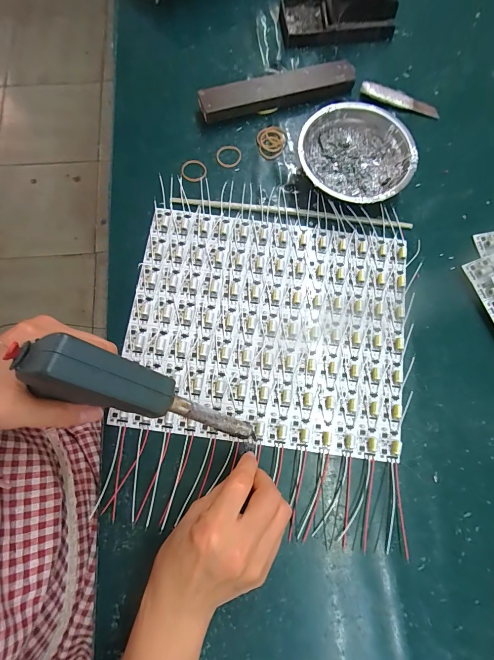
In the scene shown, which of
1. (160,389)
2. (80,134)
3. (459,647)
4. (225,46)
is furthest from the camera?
(80,134)

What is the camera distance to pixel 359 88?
0.404m

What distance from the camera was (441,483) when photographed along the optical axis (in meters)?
0.284

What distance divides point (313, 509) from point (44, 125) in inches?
74.76

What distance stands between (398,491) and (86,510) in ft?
1.046

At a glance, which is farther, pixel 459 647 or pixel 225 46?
pixel 225 46

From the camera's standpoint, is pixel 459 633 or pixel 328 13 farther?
pixel 328 13

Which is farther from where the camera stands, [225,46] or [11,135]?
[11,135]

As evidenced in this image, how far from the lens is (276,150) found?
385mm

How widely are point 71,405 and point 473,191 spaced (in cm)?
47.7

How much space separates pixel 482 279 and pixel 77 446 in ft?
1.575

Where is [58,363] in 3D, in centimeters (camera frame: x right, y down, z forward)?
(-10.3, 1.9, 16.8)

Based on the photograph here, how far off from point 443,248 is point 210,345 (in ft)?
0.937

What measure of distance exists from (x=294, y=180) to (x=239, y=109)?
0.371 feet

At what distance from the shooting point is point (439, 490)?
28.3 centimetres

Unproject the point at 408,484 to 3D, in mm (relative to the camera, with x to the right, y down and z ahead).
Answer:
(157, 151, 285)

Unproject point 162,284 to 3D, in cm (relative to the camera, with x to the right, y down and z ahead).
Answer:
(-9.2, -4.8, 33.7)

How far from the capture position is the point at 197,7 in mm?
448

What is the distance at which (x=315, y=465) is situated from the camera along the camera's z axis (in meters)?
0.291

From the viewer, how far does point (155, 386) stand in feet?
0.665

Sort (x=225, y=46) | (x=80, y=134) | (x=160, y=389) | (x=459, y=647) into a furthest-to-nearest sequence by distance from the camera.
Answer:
1. (x=80, y=134)
2. (x=225, y=46)
3. (x=459, y=647)
4. (x=160, y=389)

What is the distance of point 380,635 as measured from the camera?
0.252 m

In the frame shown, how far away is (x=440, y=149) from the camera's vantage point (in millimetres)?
381
